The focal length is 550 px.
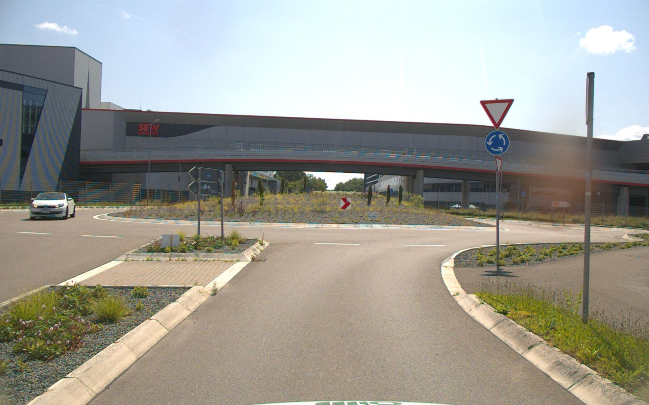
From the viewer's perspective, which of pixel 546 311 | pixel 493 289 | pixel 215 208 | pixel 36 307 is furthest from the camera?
pixel 215 208

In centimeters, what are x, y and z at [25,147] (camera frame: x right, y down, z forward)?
(-3465, -561, 6220)

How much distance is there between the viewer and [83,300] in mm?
6963

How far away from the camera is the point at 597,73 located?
6.33 metres

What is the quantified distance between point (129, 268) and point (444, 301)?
6.58 meters

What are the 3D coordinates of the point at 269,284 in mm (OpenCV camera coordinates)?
(-1053, 1414, 9482)

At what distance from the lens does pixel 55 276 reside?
10.1 m

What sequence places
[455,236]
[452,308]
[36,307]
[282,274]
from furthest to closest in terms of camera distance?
1. [455,236]
2. [282,274]
3. [452,308]
4. [36,307]

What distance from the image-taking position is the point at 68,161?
6711cm

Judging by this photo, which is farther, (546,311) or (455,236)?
(455,236)

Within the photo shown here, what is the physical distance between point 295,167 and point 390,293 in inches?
2506

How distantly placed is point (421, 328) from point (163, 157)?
67.6 meters

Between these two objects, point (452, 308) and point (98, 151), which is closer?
point (452, 308)

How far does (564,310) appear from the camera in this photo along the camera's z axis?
6.51m

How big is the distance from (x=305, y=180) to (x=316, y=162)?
26253 mm

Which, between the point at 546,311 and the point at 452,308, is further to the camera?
the point at 452,308

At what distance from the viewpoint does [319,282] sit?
9.86 m

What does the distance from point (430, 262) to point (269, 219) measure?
14677 millimetres

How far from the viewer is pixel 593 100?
635 centimetres

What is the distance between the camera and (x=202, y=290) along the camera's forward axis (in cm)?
816

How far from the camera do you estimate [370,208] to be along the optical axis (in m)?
31.8

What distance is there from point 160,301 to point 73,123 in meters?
67.9

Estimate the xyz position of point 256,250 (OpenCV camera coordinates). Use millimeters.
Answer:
(-1918, 1276, 14285)
